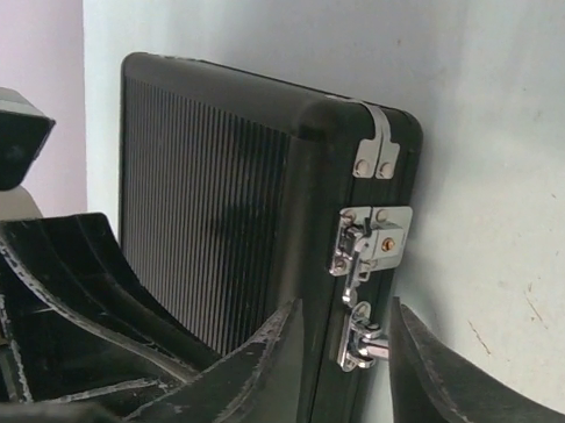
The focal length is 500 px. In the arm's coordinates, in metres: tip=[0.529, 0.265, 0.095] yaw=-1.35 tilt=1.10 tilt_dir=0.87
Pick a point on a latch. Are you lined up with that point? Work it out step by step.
Latch: at (374, 227)
Where the gripper would land if lowered straight down: (492, 282)
Offset right in the picture: about -0.034 m
Offset up in the picture: about 0.022 m
Picture right, in the arm's axes = (cos(yaw), sin(yaw)) = (cos(-1.35), sin(-1.35)) = (0.219, -0.976)
Picture up, in the arm's axes = (-sin(yaw), cos(yaw)) = (0.976, 0.219)
Move = offset right * picture right + offset up * picture up = -0.034 * (0.219, -0.976) + 0.022 * (0.976, 0.219) = (0.014, 0.038) m
Goal = tip + move = (0.529, 0.265) + (0.014, 0.038) = (0.543, 0.303) m
Distance to move = sqrt(0.014^2 + 0.038^2) = 0.040 m
Lined up (within 0.02 m)? 0.040 >= 0.02, so no
